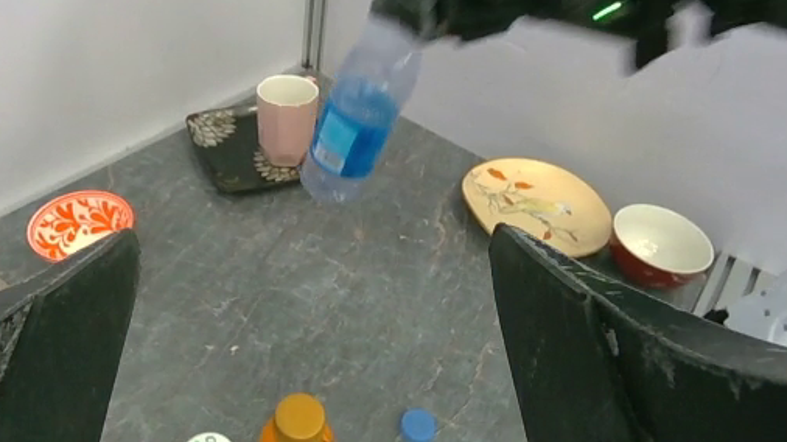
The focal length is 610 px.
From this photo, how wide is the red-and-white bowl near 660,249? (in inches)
4.7
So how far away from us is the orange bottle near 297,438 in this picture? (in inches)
17.8
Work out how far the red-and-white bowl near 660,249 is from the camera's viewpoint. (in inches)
30.2
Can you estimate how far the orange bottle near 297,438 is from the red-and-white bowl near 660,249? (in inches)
21.9
